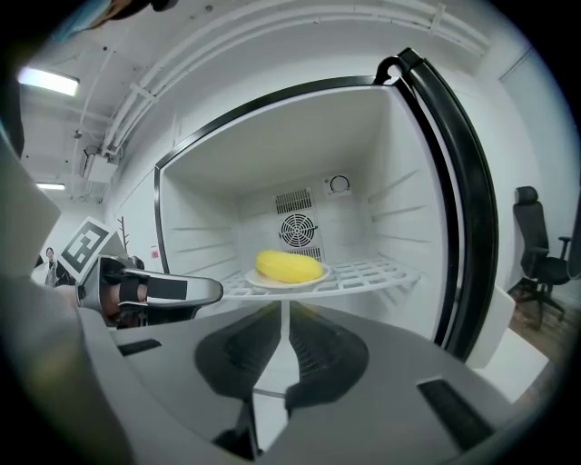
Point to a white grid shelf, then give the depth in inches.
(382, 272), 7.2 inches

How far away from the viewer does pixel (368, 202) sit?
10.9 inches

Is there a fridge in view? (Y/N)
Y

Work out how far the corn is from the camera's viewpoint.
7.3 inches

